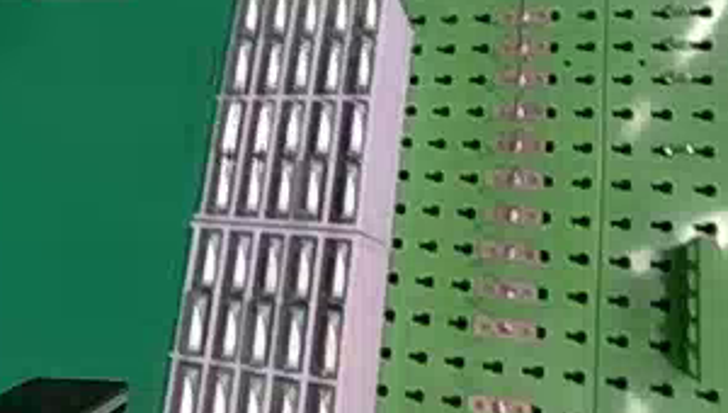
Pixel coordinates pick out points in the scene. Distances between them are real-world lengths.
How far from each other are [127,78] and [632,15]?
0.669 m

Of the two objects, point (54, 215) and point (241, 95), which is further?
point (241, 95)

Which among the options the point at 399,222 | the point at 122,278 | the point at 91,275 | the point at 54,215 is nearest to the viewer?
the point at 54,215

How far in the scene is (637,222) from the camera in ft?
2.182

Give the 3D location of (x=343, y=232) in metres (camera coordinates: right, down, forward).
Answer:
(-0.023, 0.029, 0.614)

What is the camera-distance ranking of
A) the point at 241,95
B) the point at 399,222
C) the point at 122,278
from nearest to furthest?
the point at 122,278 → the point at 241,95 → the point at 399,222

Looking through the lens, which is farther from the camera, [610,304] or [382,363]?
[382,363]

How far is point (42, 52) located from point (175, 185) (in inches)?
8.74

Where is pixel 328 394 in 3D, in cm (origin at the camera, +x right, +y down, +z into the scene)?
(-3.8, 20.8, 58.9)

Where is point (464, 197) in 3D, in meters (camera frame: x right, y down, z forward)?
(0.143, -0.012, 0.737)

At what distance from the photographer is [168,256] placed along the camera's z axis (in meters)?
0.639

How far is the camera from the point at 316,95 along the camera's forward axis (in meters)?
0.663

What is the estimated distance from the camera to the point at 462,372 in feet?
2.278

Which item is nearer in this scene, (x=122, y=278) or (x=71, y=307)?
(x=71, y=307)

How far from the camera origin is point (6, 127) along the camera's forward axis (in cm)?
42.9

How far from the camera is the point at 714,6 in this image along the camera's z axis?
0.684 meters

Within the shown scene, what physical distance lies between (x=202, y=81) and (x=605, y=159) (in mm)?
541

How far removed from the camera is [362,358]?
2.153ft

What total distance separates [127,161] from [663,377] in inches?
26.26

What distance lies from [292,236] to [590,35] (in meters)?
0.506

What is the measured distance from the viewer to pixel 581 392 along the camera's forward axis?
2.129 feet

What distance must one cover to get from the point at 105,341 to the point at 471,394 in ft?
1.450

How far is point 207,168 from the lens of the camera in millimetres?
688
